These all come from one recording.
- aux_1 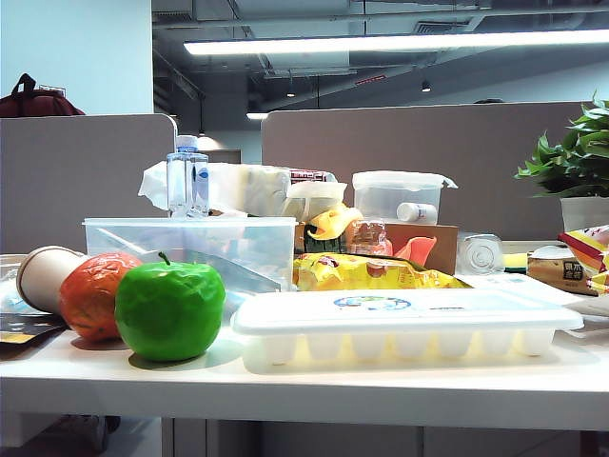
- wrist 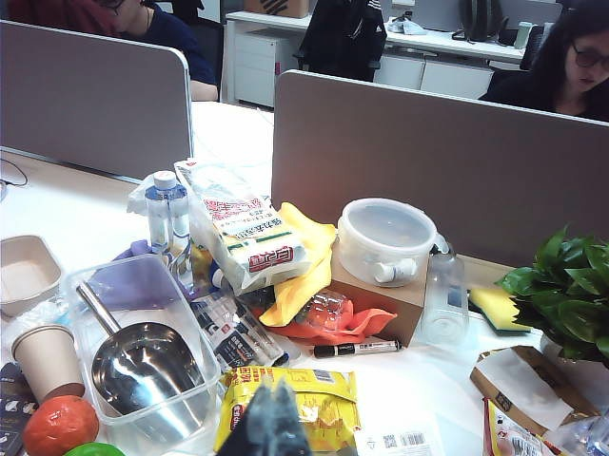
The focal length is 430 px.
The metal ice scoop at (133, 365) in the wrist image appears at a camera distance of 23.2 in.
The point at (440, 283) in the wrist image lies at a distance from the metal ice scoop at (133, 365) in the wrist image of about 19.9 in.
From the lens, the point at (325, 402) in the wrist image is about 21.9 in away.
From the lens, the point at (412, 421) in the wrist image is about 22.2 in away.
